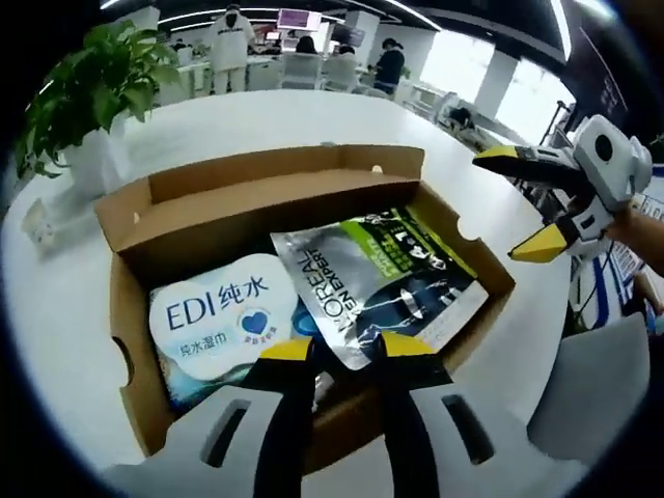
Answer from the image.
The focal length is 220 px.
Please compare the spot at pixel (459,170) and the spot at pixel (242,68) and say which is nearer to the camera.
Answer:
spot at pixel (459,170)
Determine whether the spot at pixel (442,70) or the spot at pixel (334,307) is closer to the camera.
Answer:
spot at pixel (334,307)
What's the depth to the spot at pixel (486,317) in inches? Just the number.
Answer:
5.7
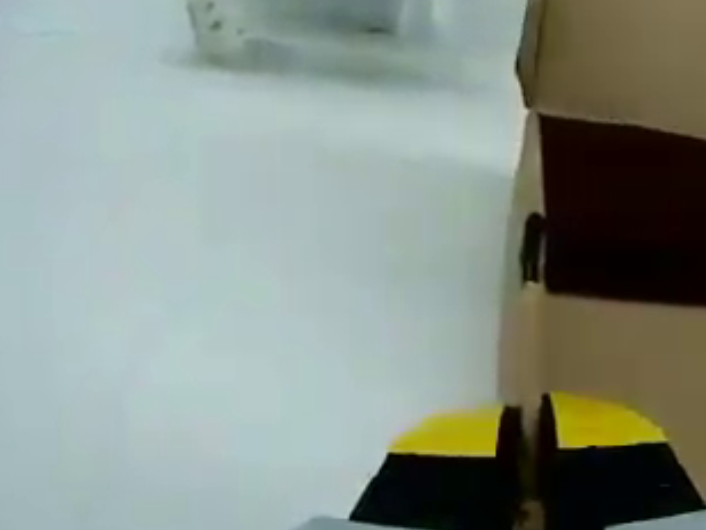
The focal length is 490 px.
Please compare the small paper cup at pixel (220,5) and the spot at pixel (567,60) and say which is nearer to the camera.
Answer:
spot at pixel (567,60)
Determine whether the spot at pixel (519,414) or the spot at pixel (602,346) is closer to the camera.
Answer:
spot at pixel (519,414)
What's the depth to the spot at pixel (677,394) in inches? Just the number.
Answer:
6.8
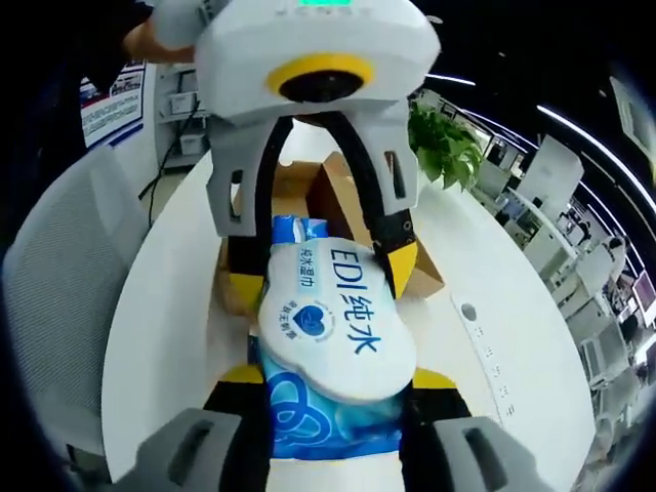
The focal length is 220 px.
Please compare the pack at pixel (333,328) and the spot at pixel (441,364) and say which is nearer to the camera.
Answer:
pack at pixel (333,328)
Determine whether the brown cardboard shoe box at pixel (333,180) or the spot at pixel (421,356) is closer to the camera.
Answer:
spot at pixel (421,356)
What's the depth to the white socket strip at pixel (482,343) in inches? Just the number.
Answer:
11.9
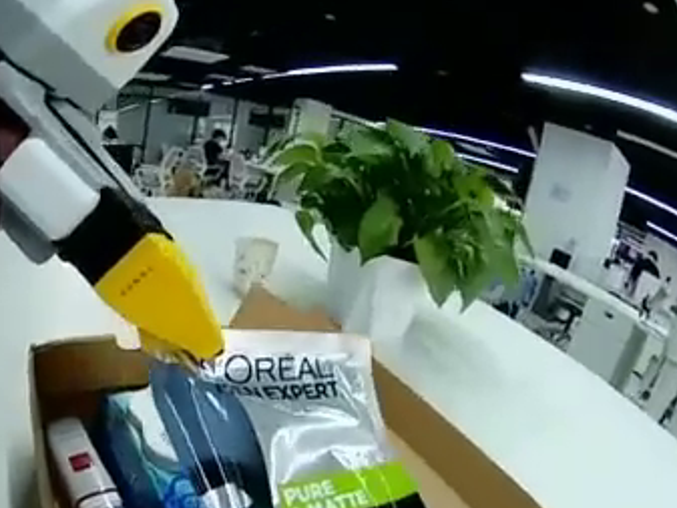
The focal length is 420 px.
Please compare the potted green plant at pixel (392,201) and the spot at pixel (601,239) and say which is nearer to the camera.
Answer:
potted green plant at pixel (392,201)
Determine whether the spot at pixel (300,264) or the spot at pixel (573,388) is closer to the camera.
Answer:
spot at pixel (573,388)
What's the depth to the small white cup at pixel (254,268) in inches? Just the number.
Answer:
25.7
